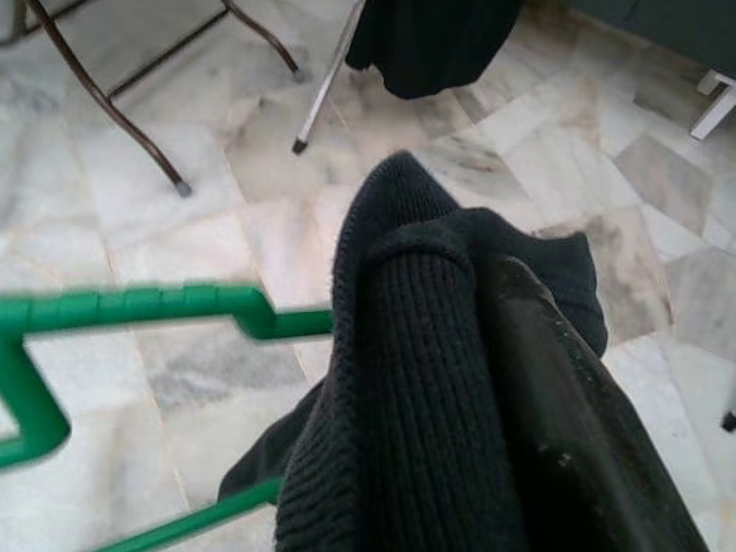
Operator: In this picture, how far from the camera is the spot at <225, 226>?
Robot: around 107.3 cm
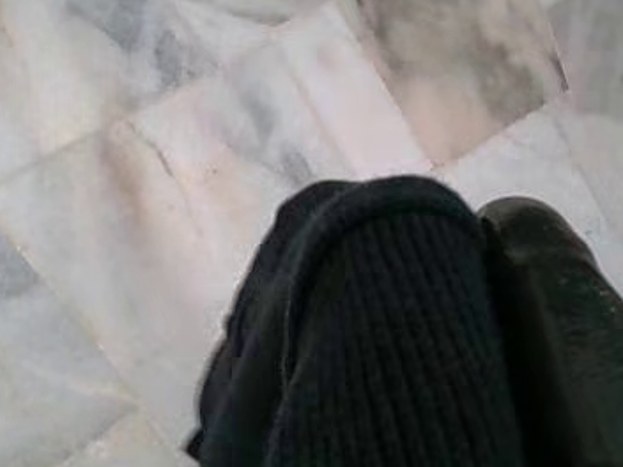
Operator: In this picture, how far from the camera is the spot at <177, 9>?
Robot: around 104.7 cm
